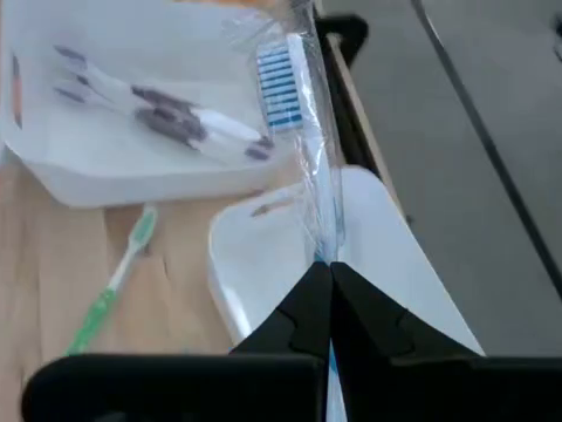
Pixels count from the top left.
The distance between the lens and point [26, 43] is 10.6 inches.
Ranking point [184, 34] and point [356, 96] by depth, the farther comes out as point [356, 96].
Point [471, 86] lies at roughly 80.8 inches from the camera.
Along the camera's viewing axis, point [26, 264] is 10.5 inches out.
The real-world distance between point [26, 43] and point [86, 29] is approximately 1.7 inches.
